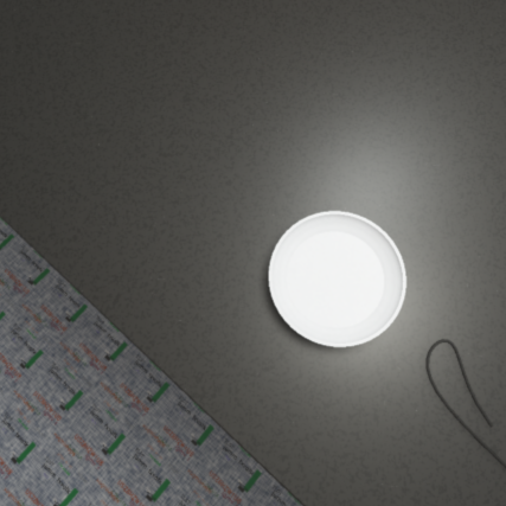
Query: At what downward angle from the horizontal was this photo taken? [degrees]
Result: around 75°
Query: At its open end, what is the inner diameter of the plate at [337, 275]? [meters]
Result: around 0.14 m
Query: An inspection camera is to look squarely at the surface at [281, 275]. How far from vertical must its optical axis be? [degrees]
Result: around 31°
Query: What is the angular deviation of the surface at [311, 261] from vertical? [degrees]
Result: around 90°
